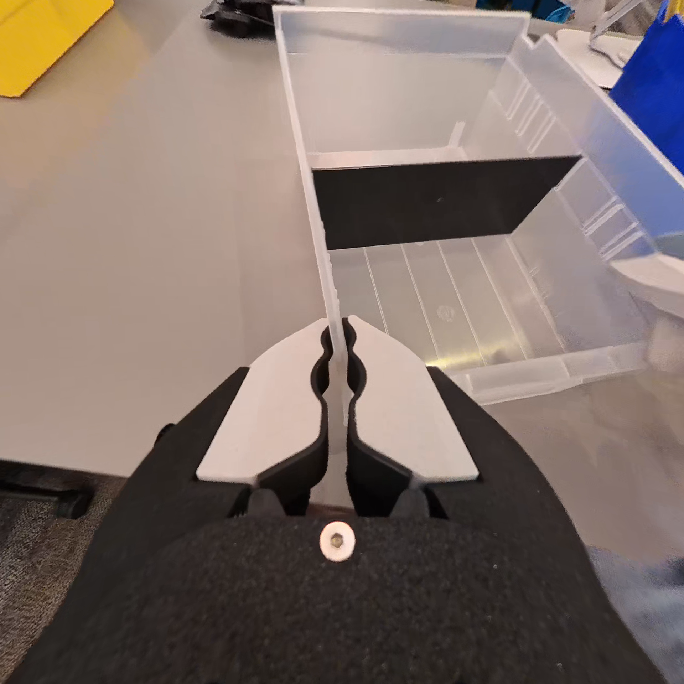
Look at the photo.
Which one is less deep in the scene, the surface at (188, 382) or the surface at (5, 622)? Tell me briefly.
The surface at (188, 382) is nearer the lens.
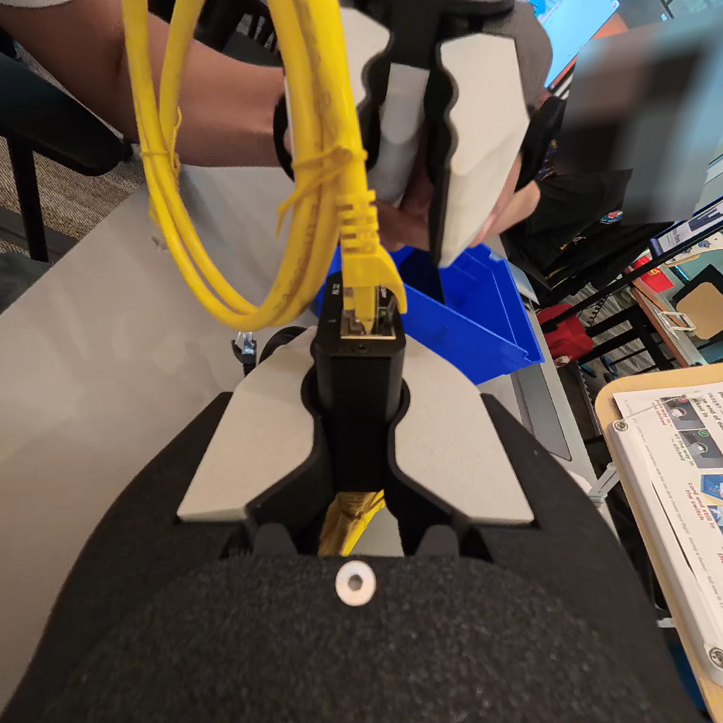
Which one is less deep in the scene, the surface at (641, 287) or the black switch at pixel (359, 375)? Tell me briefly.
The black switch at pixel (359, 375) is nearer the lens.
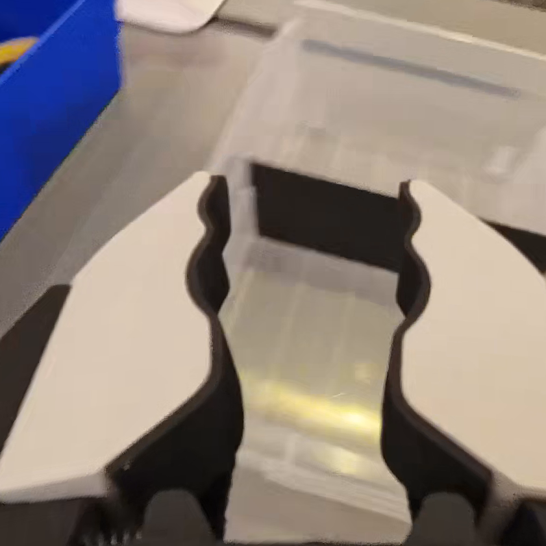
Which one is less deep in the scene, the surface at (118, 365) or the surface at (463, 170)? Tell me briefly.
The surface at (118, 365) is nearer the lens.
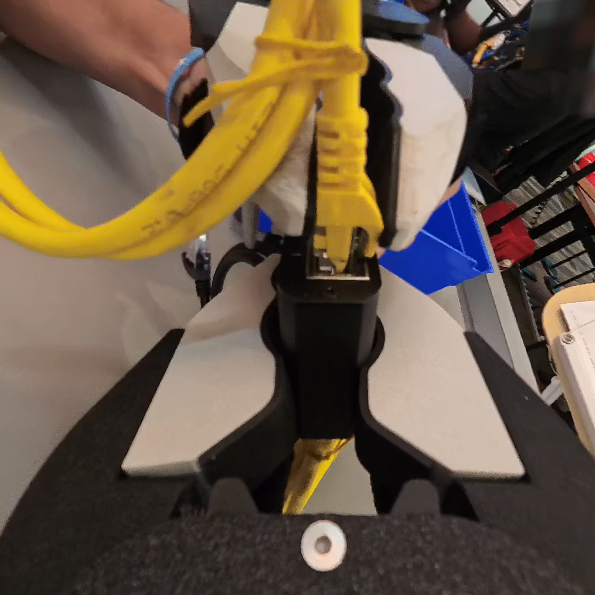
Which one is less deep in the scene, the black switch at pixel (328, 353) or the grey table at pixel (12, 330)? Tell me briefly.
The black switch is nearer the lens.
